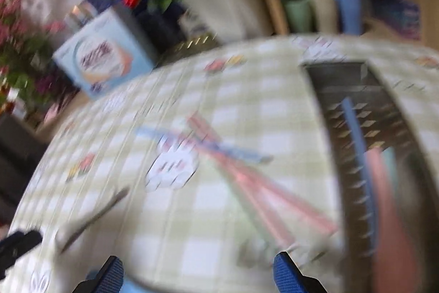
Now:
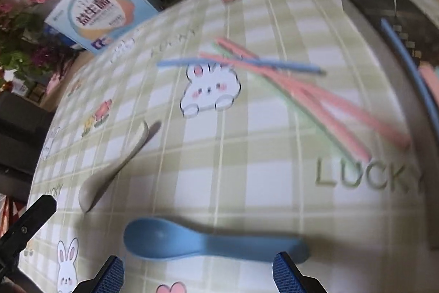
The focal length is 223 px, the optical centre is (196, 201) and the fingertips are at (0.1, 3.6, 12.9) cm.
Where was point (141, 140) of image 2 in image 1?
[111, 201]
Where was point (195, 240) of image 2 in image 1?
out of view
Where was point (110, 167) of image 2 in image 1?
[83, 219]
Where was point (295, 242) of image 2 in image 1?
out of view
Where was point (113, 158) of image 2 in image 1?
[87, 211]
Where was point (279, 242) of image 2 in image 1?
out of view
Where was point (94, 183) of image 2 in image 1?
[69, 228]
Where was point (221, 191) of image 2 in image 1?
[163, 259]
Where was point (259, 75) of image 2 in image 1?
[212, 159]
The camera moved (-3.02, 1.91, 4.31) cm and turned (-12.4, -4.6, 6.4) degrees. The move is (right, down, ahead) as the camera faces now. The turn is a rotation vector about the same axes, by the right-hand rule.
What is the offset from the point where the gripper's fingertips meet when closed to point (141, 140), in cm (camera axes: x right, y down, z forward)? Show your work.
In image 1: (111, 201)
Lens distortion: too large to triangulate
Depth ≈ 23.3 cm
Right of the camera ≈ -5.9 cm
Down from the camera ≈ -6.8 cm
Offset = (right, down, depth) - fingertips = (-5.9, -6.8, 23.3) - (0.1, 3.6, 12.9) = (-6.0, -10.4, 10.4) cm
If I closed now, would that point be between the fingertips? no
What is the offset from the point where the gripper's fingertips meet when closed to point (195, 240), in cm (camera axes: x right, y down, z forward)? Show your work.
In image 1: out of view, so can't triangulate
Depth ≈ 16.1 cm
Right of the camera = (x - centre x) · depth / focal length = (195 - 196) · 16.1 / 223 = -0.1 cm
Down from the camera = (y - centre y) · depth / focal length = (240 - 201) · 16.1 / 223 = 2.8 cm
Offset = (right, down, depth) - fingertips = (-0.1, 2.8, 16.1) - (0.1, 3.6, 12.9) = (-0.2, -0.8, 3.2) cm
If I closed now, would that point be between the fingertips? no
